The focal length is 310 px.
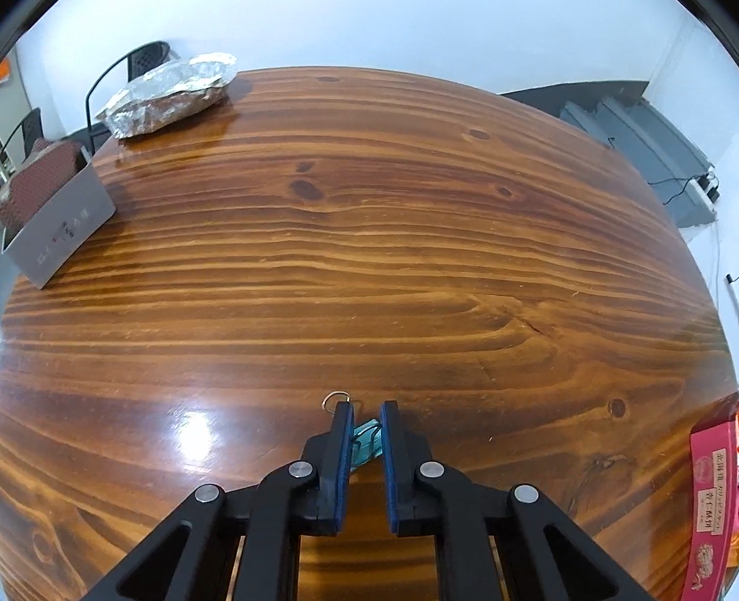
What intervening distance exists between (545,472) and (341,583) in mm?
123

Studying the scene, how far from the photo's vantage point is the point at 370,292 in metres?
0.174

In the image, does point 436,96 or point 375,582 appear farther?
point 436,96

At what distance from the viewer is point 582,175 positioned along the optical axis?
0.313m

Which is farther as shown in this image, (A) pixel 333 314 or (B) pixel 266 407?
(A) pixel 333 314

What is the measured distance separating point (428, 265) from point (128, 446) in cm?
20.7

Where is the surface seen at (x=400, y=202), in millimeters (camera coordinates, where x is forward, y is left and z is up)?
(217, -23, 72)

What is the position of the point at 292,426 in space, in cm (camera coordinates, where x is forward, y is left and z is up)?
(13.2, 3.7, -5.9)

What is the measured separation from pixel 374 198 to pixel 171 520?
216 mm

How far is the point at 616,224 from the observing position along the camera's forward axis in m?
0.271

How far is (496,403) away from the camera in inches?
5.85

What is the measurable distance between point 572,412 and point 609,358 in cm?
6.4

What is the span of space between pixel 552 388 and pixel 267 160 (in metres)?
0.272

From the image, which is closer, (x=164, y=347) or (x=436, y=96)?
(x=164, y=347)

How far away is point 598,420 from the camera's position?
0.148 m

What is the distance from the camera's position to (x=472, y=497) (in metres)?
0.059

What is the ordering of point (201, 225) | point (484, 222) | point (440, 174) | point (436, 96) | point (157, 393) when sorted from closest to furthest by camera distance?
point (157, 393) < point (201, 225) < point (484, 222) < point (440, 174) < point (436, 96)

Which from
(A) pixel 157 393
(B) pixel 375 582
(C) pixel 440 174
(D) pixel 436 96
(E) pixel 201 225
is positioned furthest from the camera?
(D) pixel 436 96

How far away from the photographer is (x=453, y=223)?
21.3 centimetres

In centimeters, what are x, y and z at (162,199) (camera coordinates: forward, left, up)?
(20.0, 16.9, 8.8)

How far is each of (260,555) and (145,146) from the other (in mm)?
385

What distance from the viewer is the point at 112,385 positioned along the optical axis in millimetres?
125

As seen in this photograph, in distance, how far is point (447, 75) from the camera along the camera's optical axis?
126.0 cm
